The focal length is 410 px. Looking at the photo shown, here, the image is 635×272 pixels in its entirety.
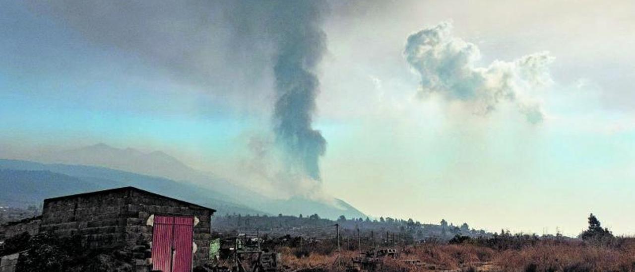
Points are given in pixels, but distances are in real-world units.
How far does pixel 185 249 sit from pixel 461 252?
23617mm

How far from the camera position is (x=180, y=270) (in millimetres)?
21906

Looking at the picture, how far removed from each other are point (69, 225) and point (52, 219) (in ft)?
6.48

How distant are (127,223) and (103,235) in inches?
62.9

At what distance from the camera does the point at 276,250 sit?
38.3 metres

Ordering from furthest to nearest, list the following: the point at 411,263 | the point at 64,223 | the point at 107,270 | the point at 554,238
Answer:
the point at 554,238
the point at 411,263
the point at 64,223
the point at 107,270

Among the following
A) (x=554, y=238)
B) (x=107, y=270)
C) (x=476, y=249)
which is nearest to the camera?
(x=107, y=270)

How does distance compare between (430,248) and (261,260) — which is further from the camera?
(430,248)

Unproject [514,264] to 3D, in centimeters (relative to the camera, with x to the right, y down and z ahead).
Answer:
(1254, 815, 2597)

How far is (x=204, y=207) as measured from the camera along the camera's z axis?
24359mm

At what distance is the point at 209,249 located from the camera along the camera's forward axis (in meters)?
24.0

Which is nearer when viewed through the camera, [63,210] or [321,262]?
[63,210]

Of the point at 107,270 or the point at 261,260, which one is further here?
the point at 261,260

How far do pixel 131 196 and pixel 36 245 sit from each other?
6290 millimetres

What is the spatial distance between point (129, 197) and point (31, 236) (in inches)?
363

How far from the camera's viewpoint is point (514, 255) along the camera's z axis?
29.2 meters

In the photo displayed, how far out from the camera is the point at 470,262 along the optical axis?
30.7m

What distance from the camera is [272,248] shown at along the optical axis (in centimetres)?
4200

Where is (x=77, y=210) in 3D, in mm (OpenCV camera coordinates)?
(-12616, 3901, 21484)

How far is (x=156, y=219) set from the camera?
20828 millimetres

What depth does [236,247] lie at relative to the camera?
25703 mm

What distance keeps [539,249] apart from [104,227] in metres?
28.5

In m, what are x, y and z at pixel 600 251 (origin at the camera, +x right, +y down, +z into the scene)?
(18.18, 7.42, 26.28)
